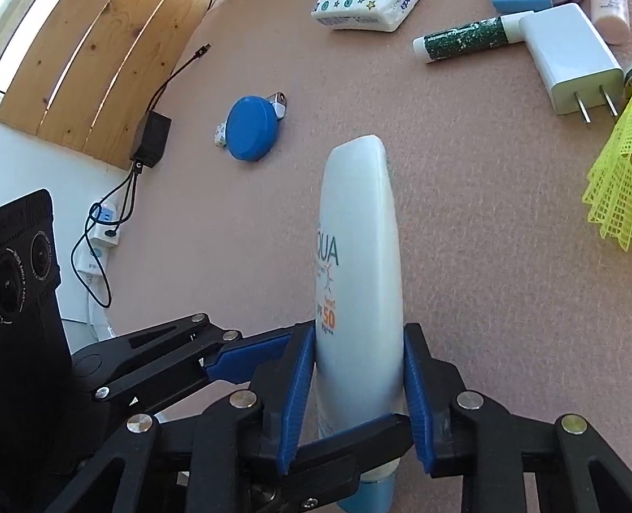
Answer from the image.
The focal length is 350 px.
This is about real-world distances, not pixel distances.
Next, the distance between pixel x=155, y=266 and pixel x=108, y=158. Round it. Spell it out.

Twenty-eight centimetres.

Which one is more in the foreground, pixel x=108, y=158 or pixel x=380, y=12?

Pixel x=380, y=12.

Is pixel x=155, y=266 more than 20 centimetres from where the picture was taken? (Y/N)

Y.

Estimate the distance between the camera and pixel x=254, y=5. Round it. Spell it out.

Thirty-six centimetres.

